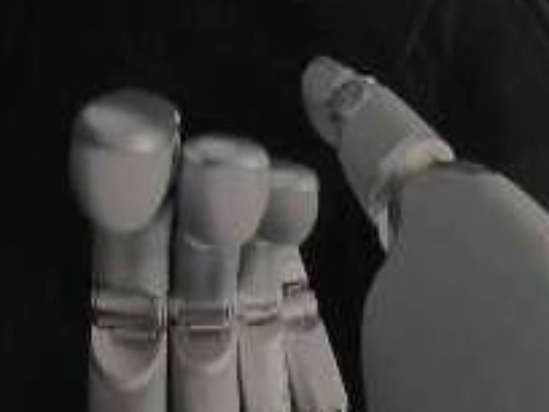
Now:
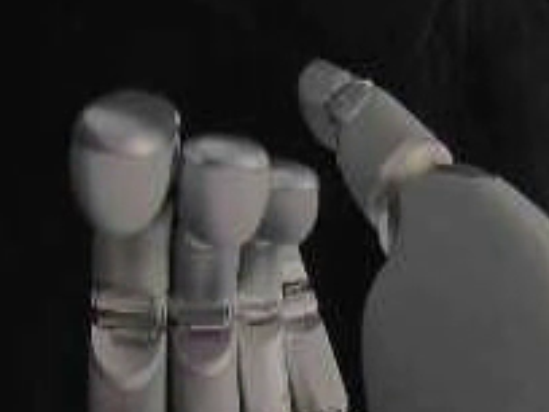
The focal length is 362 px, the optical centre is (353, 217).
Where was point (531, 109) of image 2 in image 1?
[516, 120]
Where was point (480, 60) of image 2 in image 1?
[467, 70]
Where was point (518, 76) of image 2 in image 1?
[504, 88]
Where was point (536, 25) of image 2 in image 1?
[524, 38]
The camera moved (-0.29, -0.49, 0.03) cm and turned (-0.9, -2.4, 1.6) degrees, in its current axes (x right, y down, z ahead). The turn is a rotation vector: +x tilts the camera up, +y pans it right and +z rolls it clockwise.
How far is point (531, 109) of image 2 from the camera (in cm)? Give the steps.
Match in image 1: (516, 120)
Lens distortion: too large to triangulate
Estimated depth: about 88.4 cm
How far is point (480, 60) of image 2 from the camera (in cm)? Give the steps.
Match in image 1: (467, 70)
Lens distortion: too large to triangulate
Estimated depth: about 79.8 cm
